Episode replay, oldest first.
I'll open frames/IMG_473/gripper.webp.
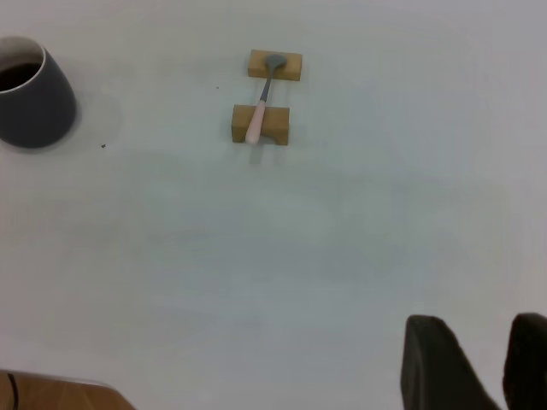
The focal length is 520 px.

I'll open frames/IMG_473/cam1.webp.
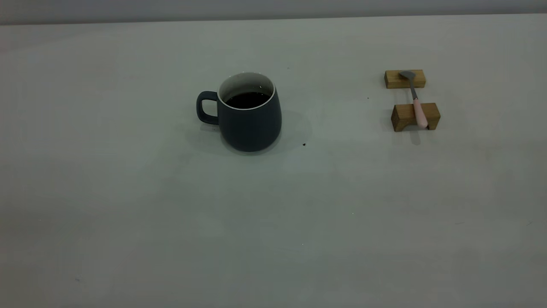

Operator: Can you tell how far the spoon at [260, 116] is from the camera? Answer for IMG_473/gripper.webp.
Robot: approximately 21.0 inches
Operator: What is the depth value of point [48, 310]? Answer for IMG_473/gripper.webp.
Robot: approximately 18.4 inches
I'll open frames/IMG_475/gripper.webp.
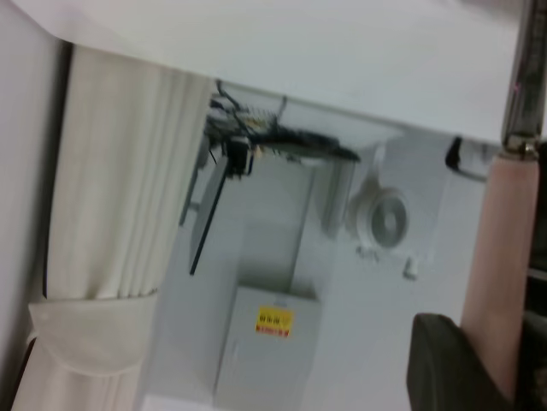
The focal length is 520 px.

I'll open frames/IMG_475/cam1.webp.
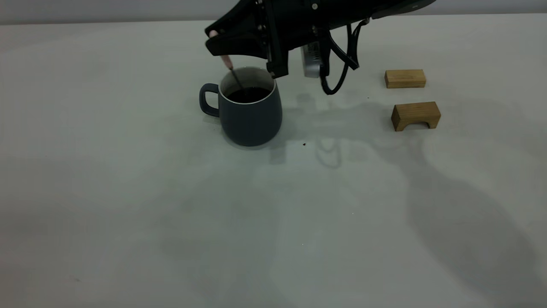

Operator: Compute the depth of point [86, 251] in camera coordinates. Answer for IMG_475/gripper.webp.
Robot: approximately 28.2 inches
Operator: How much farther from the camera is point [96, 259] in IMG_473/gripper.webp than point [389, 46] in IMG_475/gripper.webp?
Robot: 3.1 inches
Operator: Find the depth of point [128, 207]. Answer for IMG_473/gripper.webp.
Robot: approximately 20.4 inches
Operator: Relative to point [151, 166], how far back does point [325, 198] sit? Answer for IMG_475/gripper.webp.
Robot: approximately 90.8 inches
